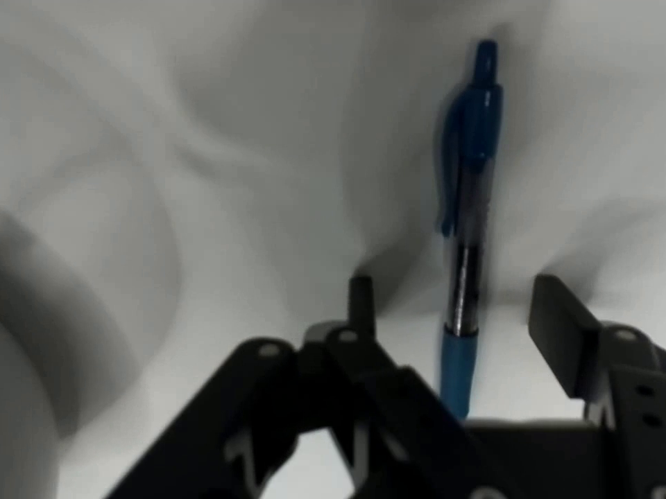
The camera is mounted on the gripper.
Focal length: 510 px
Distance of the spot at 363,123 from the lens? 139 millimetres.
Ranking the spot at 322,342 and the spot at 137,223 by distance from the camera, which comes out farther? The spot at 137,223.
Can you tell how far the spot at 383,141 is from the camera? 141 millimetres.
The spot at 372,176 — depth? 146 millimetres.
If I'm looking through this camera, how far away is the spot at 440,87? 133 millimetres.
